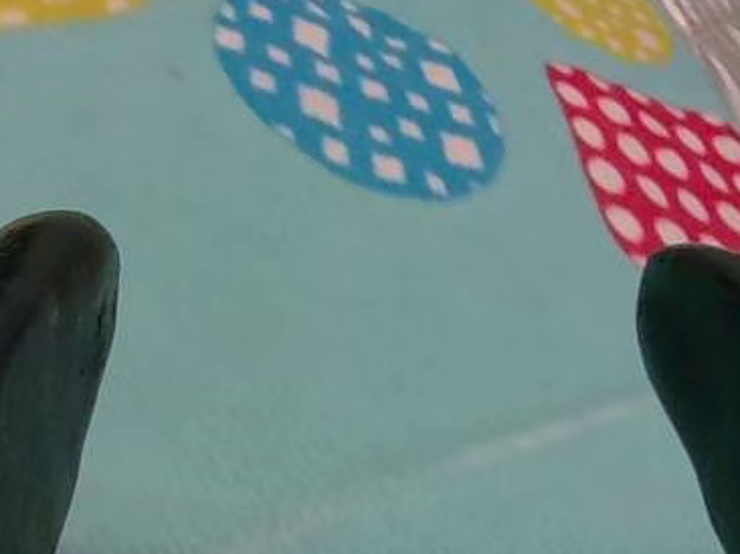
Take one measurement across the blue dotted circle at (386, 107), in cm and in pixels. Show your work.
Real size ~ 12.6 cm
Edge pixels: (218, 16), (497, 167)
Apparent size = sqrt((497 - 218)**2 + (167 - 16)**2) = 317 px
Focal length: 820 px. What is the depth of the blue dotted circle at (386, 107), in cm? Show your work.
Depth = focal length * real size / apparent size = 820 * 12.6 / 317 = 32.6 cm
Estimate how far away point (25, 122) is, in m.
0.233
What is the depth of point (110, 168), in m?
0.236
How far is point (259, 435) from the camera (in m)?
0.197
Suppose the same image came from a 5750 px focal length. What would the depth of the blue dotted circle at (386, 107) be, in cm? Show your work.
Depth = focal length * real size / apparent size = 5750 * 12.6 / 317 = 228.5 cm
